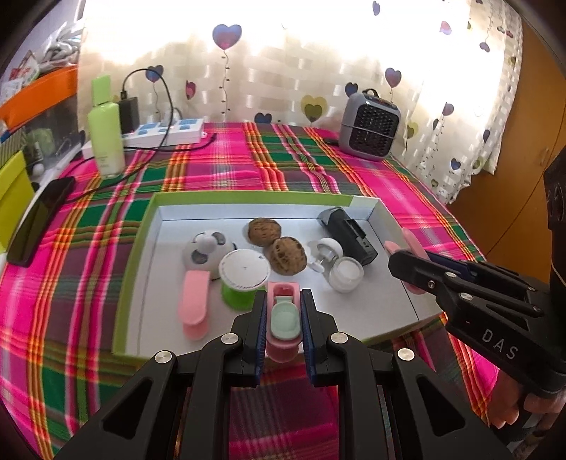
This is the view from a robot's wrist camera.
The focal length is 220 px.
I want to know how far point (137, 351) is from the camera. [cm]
10.8cm
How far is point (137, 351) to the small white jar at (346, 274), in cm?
16.8cm
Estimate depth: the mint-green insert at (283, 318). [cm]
10.1cm
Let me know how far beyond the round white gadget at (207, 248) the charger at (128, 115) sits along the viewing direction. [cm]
10.7cm
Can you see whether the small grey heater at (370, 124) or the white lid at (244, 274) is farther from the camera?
the small grey heater
